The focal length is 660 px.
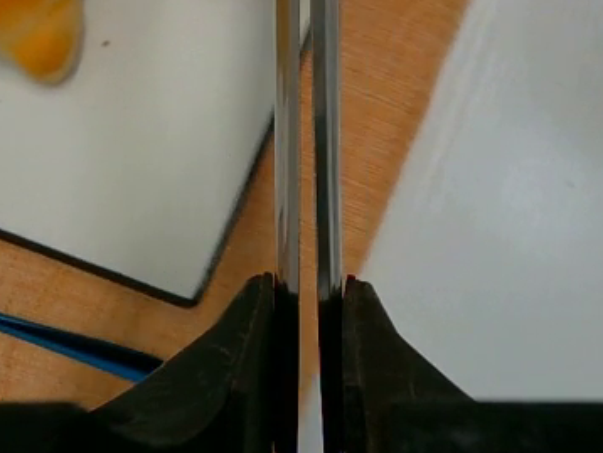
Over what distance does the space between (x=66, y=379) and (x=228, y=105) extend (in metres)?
0.114

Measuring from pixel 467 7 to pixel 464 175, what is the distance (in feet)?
0.209

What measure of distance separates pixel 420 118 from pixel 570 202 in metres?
0.076

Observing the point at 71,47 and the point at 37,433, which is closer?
the point at 37,433

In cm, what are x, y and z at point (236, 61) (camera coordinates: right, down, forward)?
(-2.2, -5.5, 22.2)

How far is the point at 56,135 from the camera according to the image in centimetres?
22.0

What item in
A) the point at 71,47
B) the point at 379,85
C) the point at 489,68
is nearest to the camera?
the point at 71,47

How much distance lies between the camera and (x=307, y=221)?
237 millimetres

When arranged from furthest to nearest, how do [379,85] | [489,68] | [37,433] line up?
[489,68] → [379,85] → [37,433]

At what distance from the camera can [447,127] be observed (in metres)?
0.253

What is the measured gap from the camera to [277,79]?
0.733 ft

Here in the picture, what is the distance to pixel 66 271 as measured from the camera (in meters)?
0.237

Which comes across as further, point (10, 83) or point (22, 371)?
point (22, 371)

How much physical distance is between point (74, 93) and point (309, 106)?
0.078 meters

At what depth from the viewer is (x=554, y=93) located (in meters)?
0.255

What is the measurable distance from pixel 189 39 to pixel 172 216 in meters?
0.059

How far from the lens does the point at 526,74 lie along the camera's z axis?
25.4 cm

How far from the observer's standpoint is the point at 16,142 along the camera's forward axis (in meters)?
0.220

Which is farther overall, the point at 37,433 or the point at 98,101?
the point at 98,101

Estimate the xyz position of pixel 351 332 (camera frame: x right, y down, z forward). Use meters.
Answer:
(0.008, 0.017, 0.109)

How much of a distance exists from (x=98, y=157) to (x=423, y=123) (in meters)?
0.119

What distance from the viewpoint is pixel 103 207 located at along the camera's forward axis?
0.223 m

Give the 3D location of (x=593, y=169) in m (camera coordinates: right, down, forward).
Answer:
(0.119, -0.023, 0.260)
